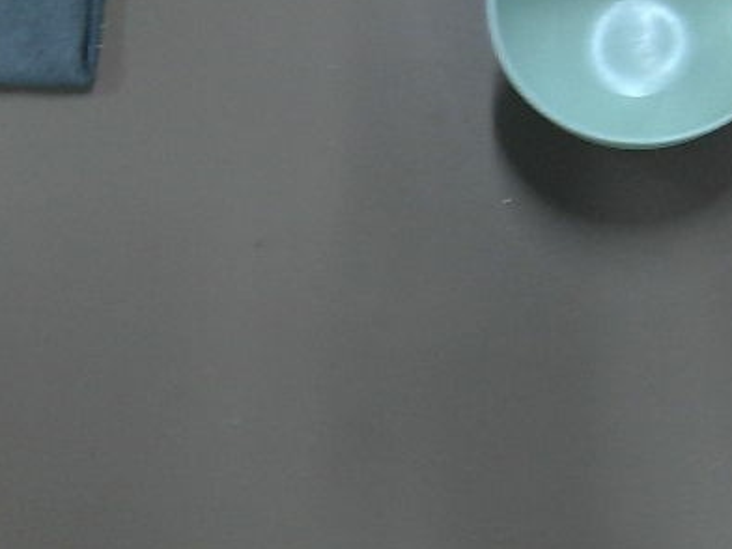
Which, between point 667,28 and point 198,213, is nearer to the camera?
point 667,28

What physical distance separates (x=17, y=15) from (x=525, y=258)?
321 millimetres

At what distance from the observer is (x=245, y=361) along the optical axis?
0.453 metres

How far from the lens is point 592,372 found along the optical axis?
1.326 ft

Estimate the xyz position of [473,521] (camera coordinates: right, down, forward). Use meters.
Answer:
(0.052, 0.120, 0.409)

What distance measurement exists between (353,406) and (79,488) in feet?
0.517

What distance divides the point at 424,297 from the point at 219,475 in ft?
0.461

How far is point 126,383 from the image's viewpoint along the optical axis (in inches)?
18.46

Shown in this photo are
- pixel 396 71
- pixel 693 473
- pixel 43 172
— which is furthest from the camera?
pixel 43 172

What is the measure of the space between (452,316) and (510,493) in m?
0.091

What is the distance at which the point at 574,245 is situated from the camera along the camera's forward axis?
16.36 inches

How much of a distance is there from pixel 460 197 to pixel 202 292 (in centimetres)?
14.5

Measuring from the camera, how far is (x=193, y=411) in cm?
45.6

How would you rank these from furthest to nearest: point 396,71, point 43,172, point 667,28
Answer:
point 43,172 → point 396,71 → point 667,28

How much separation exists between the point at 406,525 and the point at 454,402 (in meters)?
0.065

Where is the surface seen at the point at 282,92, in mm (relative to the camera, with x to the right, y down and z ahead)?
(-43, -96, 469)

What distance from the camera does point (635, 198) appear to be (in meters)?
0.411

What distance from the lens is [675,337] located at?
39.7 centimetres

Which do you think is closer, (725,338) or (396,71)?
(725,338)

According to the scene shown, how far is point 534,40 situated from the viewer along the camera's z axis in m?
0.405

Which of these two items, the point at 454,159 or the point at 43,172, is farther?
the point at 43,172

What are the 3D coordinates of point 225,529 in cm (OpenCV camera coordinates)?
(-7.2, 13.1, 44.2)

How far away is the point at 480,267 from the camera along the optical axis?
1.399 ft
